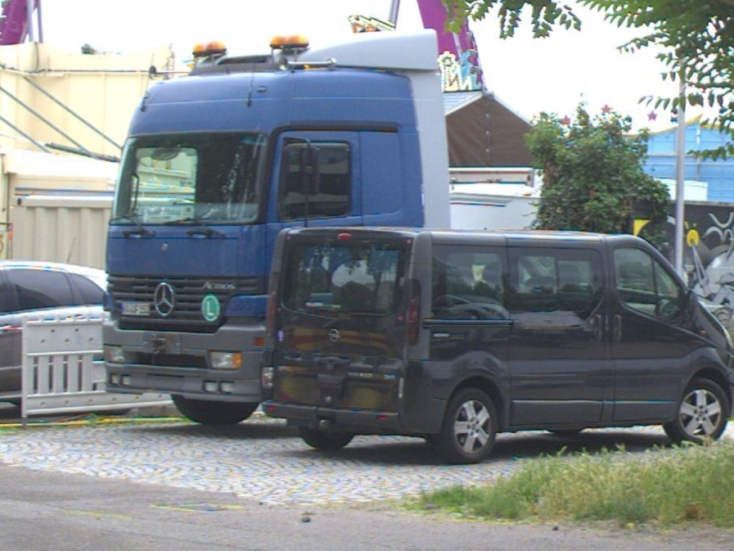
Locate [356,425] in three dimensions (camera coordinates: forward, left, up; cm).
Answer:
(2320, 9, -123)

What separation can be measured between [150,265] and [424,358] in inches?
185

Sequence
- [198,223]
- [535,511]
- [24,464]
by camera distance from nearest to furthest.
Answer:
[535,511] < [24,464] < [198,223]

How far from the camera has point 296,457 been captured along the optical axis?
76.4 ft

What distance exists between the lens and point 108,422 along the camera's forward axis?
28032 millimetres

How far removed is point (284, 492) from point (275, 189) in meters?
8.21

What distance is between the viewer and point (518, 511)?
59.1 ft

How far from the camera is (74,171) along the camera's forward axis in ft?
118

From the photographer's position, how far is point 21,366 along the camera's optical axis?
28.3 metres

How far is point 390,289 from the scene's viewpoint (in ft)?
76.4

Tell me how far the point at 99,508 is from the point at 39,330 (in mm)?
9993

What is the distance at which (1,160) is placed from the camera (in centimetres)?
3523

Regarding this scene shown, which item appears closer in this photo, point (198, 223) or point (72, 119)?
point (198, 223)

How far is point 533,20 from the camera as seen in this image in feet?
56.0

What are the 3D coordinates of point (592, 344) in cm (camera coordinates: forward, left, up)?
(2394, -192, -59)

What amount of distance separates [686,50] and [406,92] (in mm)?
8501

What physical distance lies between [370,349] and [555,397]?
1625 mm

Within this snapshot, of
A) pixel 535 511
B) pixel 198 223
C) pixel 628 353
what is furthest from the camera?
pixel 198 223

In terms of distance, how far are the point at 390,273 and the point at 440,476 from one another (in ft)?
10.6

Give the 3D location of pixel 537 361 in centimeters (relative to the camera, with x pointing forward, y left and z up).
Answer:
(2342, -142, -71)

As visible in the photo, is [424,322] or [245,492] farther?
[424,322]

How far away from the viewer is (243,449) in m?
24.1
